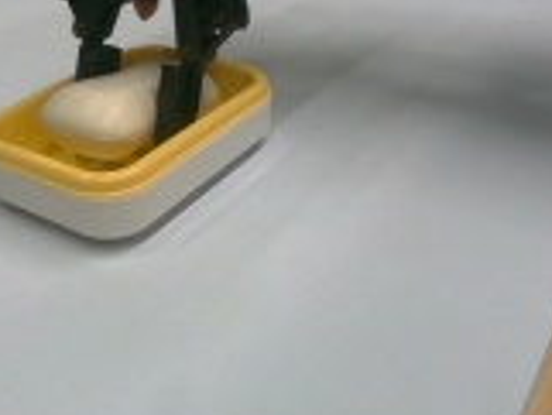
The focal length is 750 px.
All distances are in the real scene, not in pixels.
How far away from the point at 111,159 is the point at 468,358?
0.170 metres

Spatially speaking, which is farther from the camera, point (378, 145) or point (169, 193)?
point (378, 145)

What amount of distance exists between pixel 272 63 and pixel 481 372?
272 mm

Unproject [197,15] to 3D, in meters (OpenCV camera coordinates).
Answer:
(-0.035, -0.085, 0.323)

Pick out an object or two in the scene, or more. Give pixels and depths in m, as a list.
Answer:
- soap (101, 114): 0.317 m
- dish (118, 176): 0.295 m

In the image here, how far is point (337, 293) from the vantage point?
0.292m

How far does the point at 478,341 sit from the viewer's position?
0.270 meters

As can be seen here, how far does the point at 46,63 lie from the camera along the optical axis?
47.9 centimetres

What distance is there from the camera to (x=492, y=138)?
1.283 feet

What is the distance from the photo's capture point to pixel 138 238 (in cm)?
32.1

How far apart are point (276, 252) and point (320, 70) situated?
18.6cm

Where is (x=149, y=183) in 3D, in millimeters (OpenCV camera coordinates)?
(-52, -10, 303)

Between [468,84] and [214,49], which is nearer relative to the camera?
[214,49]

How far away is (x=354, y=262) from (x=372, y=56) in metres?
0.214

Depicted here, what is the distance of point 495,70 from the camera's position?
0.462 m

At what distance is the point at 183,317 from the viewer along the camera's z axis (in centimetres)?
28.1

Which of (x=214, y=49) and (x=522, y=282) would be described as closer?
(x=522, y=282)

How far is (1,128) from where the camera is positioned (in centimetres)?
33.3
